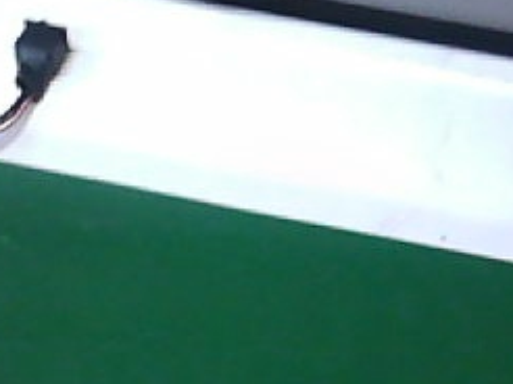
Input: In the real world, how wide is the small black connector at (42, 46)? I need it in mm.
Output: The real width of the small black connector at (42, 46) is roughly 22 mm.
